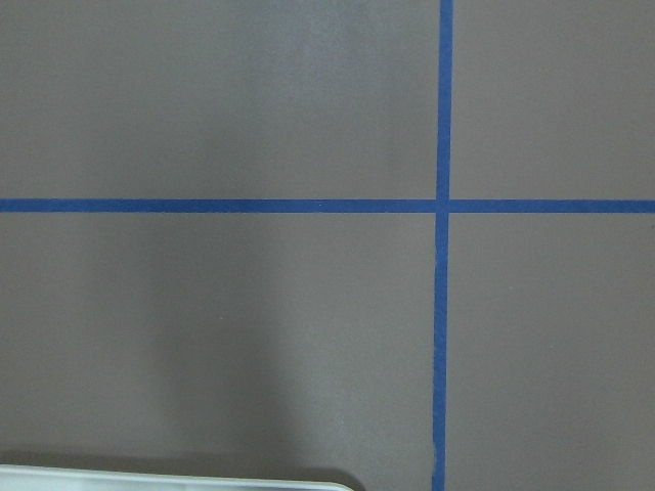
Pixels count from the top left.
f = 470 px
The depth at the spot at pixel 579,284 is 35.4 cm.
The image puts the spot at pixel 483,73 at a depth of 34.8 cm.
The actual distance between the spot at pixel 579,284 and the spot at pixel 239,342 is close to 25.8 cm.
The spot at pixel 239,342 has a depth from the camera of 34.8 cm.
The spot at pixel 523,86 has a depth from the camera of 34.9 cm.
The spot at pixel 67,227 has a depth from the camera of 34.2 cm.
